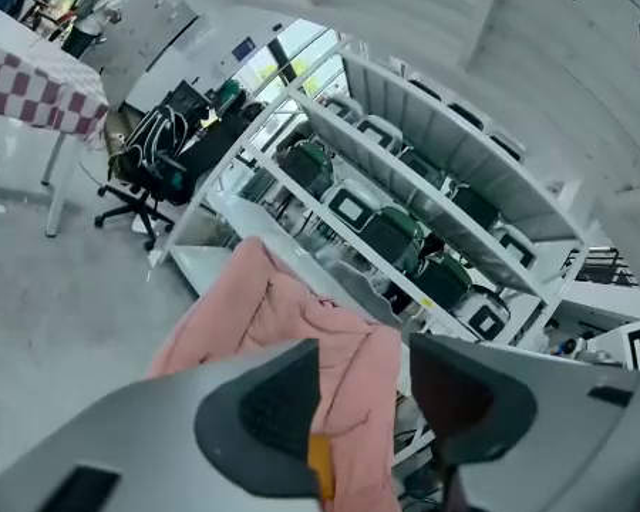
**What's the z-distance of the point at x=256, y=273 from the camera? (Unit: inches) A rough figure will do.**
Close to 22 in.

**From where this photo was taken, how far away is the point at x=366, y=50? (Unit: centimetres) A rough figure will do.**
Approximately 372 cm.

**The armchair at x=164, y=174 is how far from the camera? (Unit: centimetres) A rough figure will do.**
Approximately 122 cm.

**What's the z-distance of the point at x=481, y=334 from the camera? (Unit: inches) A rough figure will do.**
Its depth is about 38 in.

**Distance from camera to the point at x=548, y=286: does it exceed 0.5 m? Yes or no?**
yes

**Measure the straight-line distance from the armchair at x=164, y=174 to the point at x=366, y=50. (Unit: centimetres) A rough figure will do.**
Close to 547 cm.

